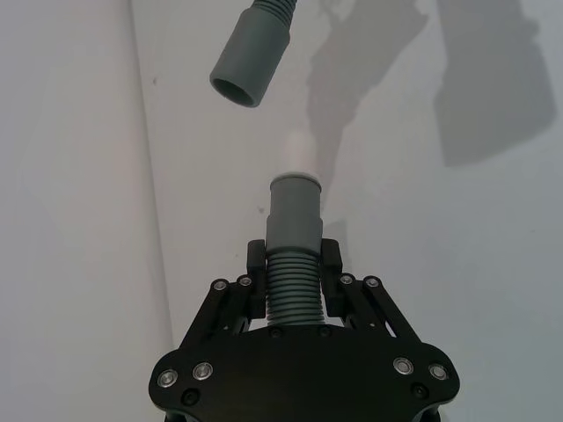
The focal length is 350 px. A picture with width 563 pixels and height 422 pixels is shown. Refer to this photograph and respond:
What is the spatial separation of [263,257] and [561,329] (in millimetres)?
138

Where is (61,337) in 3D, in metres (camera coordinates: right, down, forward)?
(-0.215, 0.122, 0.336)

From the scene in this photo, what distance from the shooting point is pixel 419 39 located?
233 millimetres

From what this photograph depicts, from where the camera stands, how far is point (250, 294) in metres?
0.145

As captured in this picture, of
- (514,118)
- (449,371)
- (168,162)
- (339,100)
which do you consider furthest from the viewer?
(168,162)

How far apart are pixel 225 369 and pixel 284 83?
9.98 inches

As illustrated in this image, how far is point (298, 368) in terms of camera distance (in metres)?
0.097

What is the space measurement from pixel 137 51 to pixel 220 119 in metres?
0.248

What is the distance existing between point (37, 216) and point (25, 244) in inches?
1.21

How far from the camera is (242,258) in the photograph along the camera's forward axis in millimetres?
275

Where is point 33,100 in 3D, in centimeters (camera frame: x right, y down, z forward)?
(-28.5, -12.9, 39.6)

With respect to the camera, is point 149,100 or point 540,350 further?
point 149,100

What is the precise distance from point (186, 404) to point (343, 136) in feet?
0.662

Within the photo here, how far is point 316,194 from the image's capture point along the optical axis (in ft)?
0.561

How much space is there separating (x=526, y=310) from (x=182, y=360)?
15.8cm

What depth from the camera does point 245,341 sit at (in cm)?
10.7

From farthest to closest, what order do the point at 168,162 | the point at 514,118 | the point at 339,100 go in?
the point at 168,162, the point at 339,100, the point at 514,118

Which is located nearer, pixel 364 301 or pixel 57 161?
pixel 364 301

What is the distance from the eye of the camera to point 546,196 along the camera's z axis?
0.169 meters

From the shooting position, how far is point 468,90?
20.5cm

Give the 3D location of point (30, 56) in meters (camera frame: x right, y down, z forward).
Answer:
(-0.301, -0.187, 0.412)

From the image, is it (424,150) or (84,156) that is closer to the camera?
(424,150)

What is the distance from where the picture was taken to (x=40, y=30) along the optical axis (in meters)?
0.437
